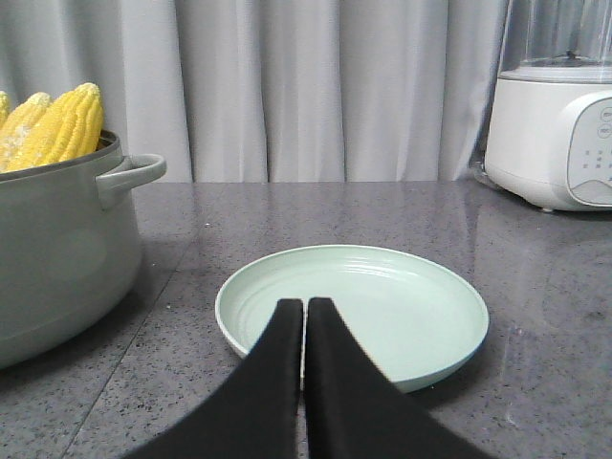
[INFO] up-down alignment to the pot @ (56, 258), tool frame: 6.5 centimeters down
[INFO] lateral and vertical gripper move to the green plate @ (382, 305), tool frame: 6.5 centimeters to the right / 13.7 centimeters down
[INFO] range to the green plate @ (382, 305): 38.9 centimeters
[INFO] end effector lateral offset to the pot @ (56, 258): 15.7 centimeters to the left
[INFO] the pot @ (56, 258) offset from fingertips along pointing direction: 17.6 centimeters
